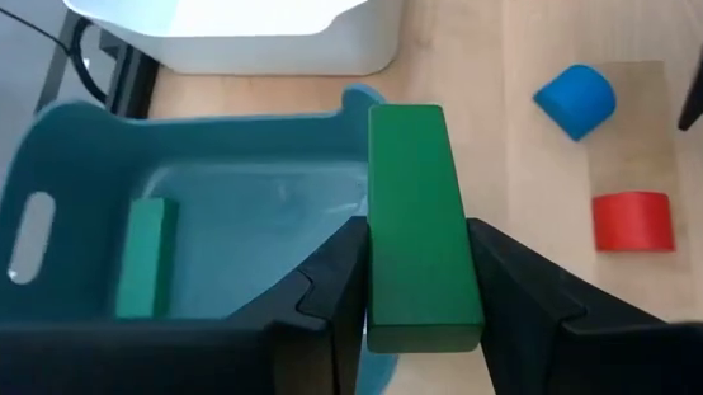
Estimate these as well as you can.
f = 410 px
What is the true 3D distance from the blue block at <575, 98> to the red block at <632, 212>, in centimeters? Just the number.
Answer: 7
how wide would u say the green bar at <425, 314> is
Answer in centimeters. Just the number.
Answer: 2
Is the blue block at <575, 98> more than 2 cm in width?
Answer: yes
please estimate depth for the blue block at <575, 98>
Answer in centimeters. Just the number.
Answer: 23
